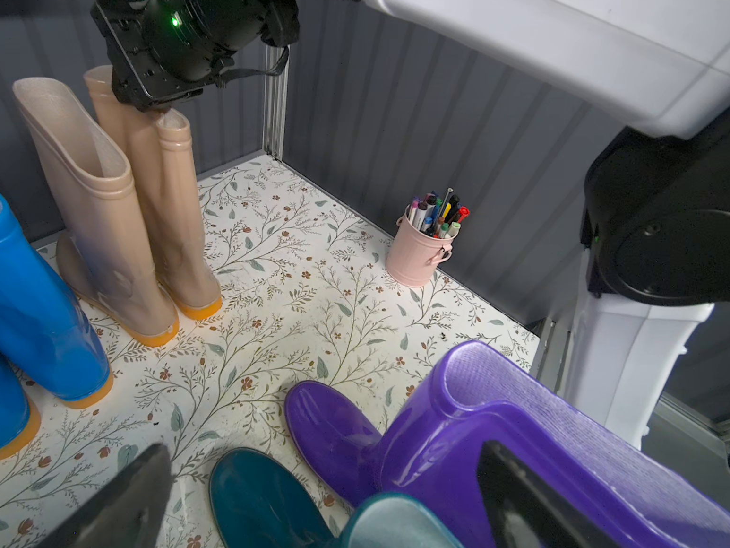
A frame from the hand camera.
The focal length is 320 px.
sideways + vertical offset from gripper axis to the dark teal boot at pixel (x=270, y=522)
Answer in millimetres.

You'd move 47 millimetres to the left and 228 millimetres down.

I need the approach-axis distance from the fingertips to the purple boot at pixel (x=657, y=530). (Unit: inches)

Still 0.7 inches.

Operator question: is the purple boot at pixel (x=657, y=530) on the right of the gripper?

yes

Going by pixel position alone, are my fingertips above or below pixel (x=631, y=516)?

In the picture, the fingertips are above pixel (x=631, y=516).

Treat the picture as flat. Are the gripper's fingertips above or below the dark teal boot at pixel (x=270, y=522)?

In the picture, the gripper's fingertips are above the dark teal boot at pixel (x=270, y=522).

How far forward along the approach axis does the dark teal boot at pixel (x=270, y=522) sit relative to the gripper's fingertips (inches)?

The dark teal boot at pixel (x=270, y=522): 4.0 inches.

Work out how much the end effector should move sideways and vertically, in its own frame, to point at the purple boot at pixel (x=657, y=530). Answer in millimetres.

To line the gripper up with the purple boot at pixel (x=657, y=530) in its own frame, it should move 152 millimetres to the right and 73 millimetres down.

